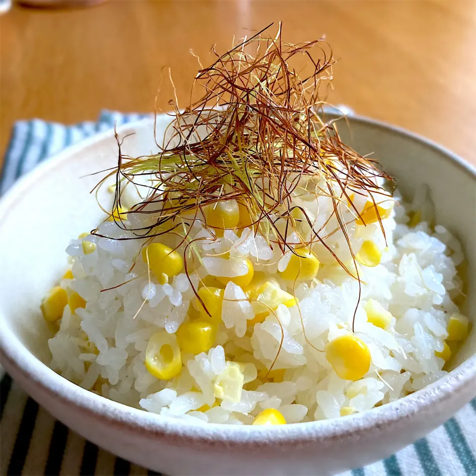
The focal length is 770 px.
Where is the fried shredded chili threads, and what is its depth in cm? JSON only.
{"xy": [252, 148], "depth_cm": 18.5}
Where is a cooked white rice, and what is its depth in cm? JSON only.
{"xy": [257, 346], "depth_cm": 16.2}
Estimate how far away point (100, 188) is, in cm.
21.1
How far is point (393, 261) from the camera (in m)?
0.189
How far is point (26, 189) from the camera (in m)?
0.191
